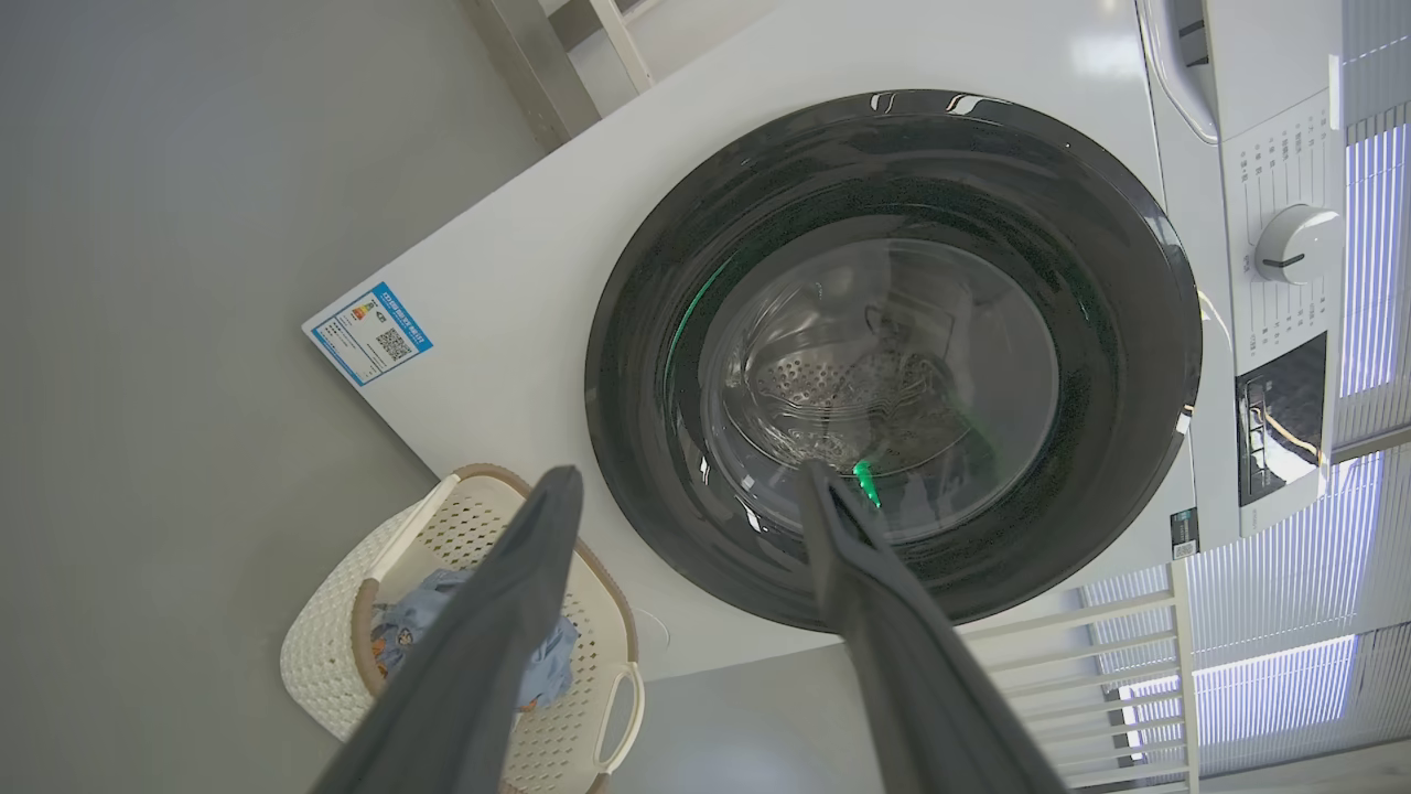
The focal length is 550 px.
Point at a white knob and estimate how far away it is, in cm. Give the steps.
Position in the image: (1296, 242)
Opposite edges: (1298, 204), (1298, 283)
Apparent span = 283 − 204 = 79 px
True span ≈ 5.4 cm
Distance from the camera = focal length × true span / apparent span = 550 × 5.4 / 79 = 37.6 cm
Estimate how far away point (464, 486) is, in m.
0.489
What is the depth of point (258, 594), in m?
0.398
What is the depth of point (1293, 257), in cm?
35.3
